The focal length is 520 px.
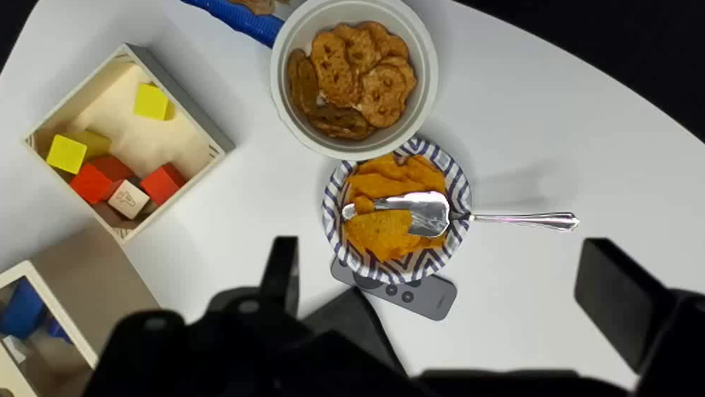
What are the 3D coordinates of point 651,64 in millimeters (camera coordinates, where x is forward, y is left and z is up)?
(1226, -690, 311)

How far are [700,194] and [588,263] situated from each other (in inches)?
20.71

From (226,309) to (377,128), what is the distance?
0.423 m

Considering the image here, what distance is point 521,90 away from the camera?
1.792 ft

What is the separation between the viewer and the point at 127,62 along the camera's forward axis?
1.610 ft

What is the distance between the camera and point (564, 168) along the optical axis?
0.565m

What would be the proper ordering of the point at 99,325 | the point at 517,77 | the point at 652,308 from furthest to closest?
the point at 517,77 → the point at 99,325 → the point at 652,308

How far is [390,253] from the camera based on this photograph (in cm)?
55.2

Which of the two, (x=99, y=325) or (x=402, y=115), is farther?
(x=402, y=115)

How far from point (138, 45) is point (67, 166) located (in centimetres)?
13.9

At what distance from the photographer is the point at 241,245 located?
55.8cm

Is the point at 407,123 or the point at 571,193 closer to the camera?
the point at 407,123

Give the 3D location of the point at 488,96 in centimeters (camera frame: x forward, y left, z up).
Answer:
(54.5, -14.1, 10.6)

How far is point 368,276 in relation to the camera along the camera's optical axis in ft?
1.862

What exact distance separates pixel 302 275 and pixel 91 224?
0.223 meters

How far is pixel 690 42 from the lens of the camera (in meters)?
1.220

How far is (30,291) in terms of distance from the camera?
504 millimetres

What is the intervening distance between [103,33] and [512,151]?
435 millimetres

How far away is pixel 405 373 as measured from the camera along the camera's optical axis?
596mm

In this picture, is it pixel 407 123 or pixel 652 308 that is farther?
pixel 407 123

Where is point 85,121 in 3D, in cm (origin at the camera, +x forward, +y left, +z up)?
(51.9, 27.0, 7.8)

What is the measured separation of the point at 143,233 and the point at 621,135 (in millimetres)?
519

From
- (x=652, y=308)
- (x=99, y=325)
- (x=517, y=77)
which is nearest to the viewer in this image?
(x=652, y=308)
